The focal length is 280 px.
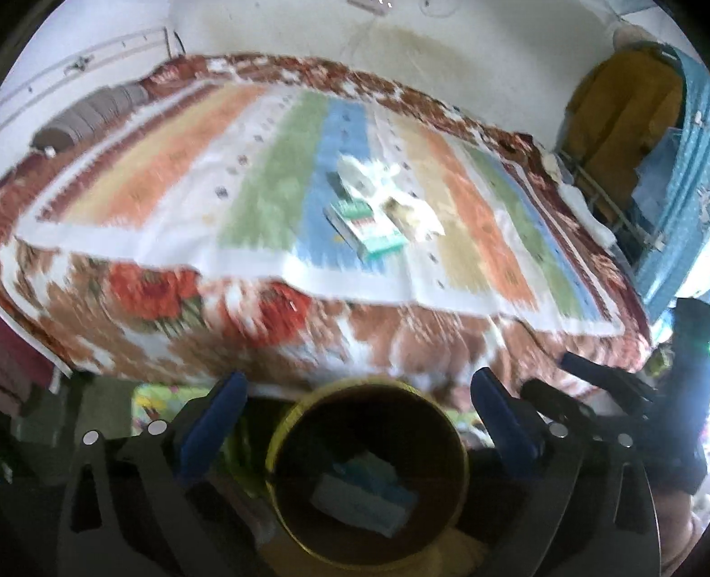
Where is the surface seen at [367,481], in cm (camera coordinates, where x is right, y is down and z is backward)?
(1.9, 30.7, -36.4)

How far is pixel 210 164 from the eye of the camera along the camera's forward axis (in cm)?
40.5

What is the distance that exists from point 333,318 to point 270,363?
0.337ft

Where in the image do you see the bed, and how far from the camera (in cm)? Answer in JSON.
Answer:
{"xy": [309, 186], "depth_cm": 43.9}

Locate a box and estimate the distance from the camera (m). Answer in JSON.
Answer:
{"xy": [366, 224], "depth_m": 0.367}

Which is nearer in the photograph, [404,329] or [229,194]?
[404,329]

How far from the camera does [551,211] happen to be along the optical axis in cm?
86.5

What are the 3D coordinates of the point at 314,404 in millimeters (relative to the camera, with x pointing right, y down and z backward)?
(-46, 131, -295)

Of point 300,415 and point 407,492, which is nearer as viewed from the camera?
point 300,415

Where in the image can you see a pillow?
(92, 118)

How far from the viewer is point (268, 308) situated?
0.953 ft

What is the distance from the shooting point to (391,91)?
0.978 meters

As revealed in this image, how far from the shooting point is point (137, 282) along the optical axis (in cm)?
25.3

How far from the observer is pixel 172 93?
1.981 feet

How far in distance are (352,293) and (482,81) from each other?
4.364 ft

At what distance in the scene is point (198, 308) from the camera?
0.273 meters

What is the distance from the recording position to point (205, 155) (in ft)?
1.374

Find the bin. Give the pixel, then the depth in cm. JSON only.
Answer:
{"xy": [368, 471], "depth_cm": 38.4}

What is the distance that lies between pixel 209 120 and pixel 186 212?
1.233 ft

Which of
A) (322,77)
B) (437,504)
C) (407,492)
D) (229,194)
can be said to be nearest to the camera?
(437,504)

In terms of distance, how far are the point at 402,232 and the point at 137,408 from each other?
612 mm
